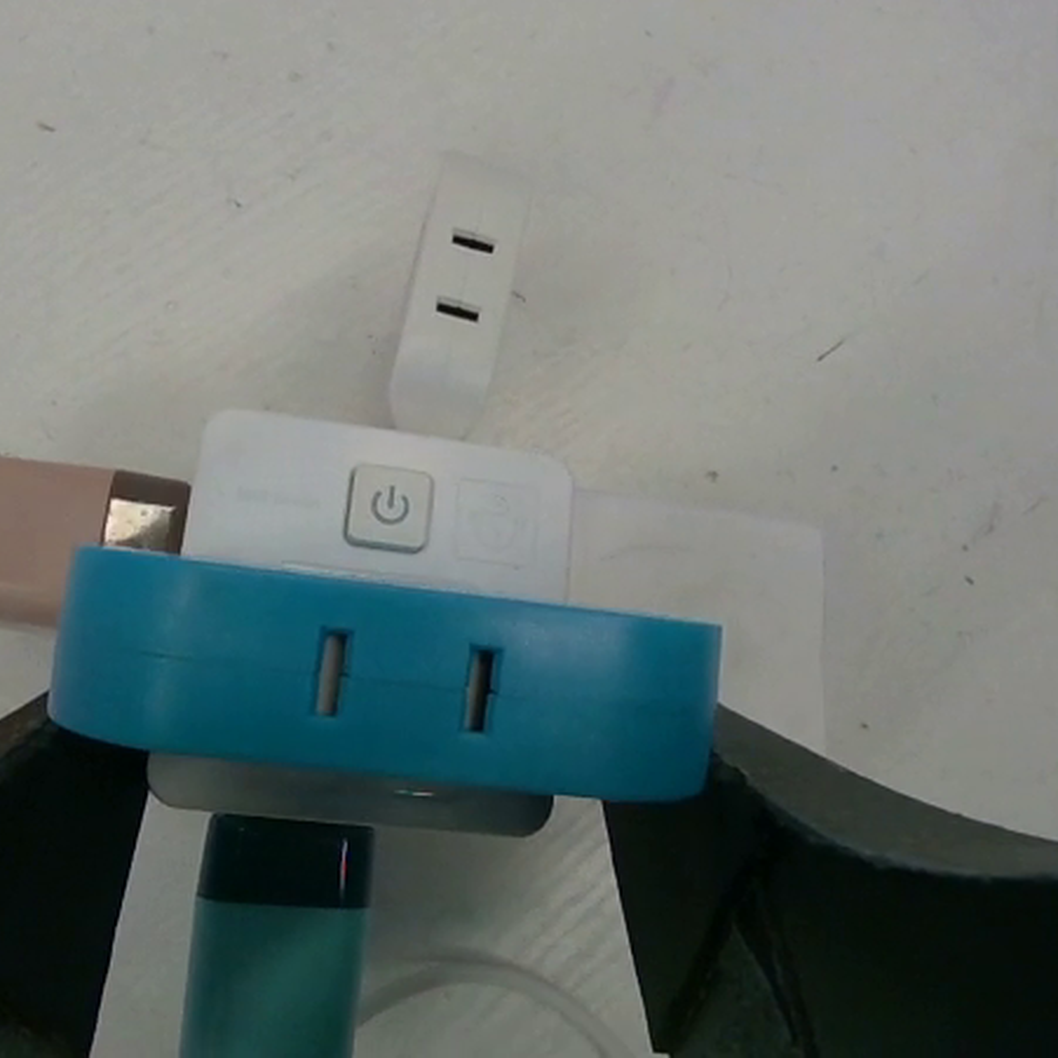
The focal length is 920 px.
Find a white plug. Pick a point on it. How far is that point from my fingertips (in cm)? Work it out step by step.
Where the fingertips would meet: pixel (377, 653), depth ≈ 14.8 cm
White plug: pixel (477, 214), depth ≈ 15.1 cm
Ahead = object depth − fingertip depth = 15.1 − 14.8 = 0.3 cm
Right of the fingertips ≈ 1.6 cm
Down from the fingertips ≈ -7.2 cm
Total distance = √(ahead² + right² + down²) = √(0.3² + 1.6² + (-7.2)²) = 7.4 cm
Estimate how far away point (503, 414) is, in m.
0.225
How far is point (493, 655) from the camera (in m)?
0.086
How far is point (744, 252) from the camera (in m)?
0.239
